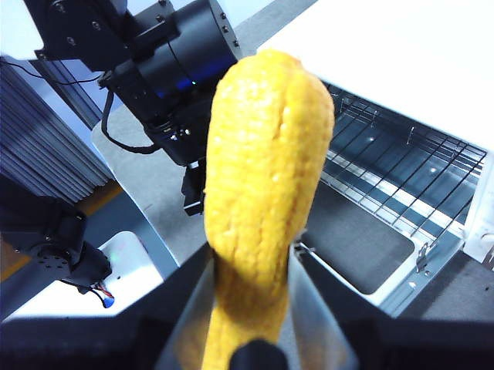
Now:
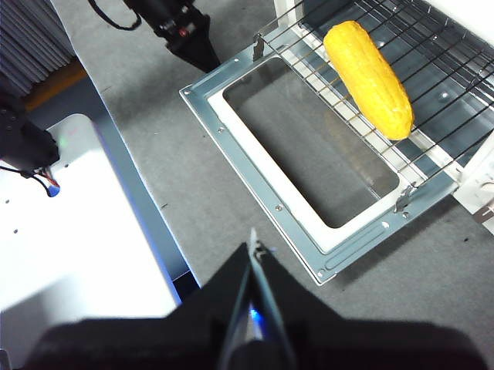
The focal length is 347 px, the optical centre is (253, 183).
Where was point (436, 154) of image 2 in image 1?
[438, 218]
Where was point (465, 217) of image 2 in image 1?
[480, 269]
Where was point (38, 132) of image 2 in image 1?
[93, 250]
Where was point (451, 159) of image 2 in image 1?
[451, 220]
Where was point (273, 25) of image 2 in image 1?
hidden
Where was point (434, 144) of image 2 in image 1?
[434, 210]
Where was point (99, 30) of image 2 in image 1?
[136, 161]
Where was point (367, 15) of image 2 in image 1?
[356, 120]
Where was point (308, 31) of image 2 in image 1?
hidden
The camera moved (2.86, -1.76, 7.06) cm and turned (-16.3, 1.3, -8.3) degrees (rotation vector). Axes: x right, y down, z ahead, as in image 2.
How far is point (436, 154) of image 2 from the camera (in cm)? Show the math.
Match in image 1: (438, 218)
Lens distortion: small
With the camera's turn undone = (438, 218) rotated by (16.3, -1.3, 8.3) degrees = (428, 145)
Shift in y = 145 - 154 = -9 px, too small to triangulate
Depth by eye ≈ 32.8 cm
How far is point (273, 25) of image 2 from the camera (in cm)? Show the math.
Match in image 1: hidden, so can't triangulate
Depth by eye ≈ 50.3 cm
